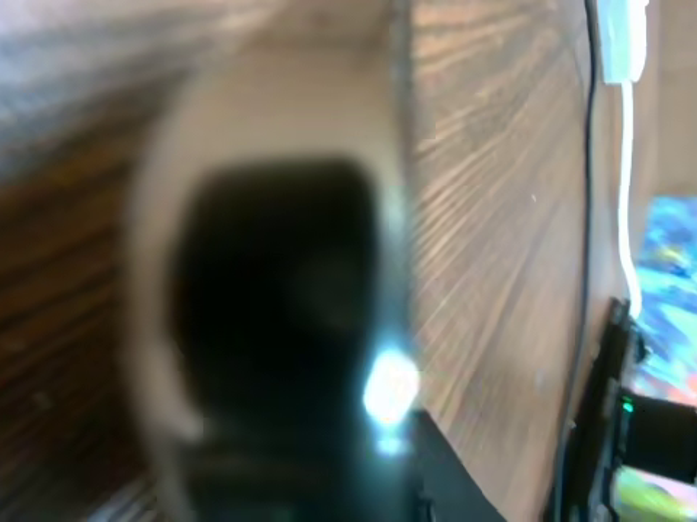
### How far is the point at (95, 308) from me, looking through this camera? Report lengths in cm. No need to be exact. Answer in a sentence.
The point at (95, 308) appears at a camera distance of 8cm.

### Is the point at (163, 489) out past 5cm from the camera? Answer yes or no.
Yes.

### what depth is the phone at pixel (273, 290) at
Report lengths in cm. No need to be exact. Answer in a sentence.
The phone at pixel (273, 290) appears at a camera distance of 11cm.

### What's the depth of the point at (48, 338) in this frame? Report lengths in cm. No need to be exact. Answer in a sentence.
The depth of the point at (48, 338) is 8cm.

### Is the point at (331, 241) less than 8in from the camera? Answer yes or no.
Yes.

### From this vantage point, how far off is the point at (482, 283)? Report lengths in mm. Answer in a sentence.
The point at (482, 283) has a depth from the camera of 209mm.

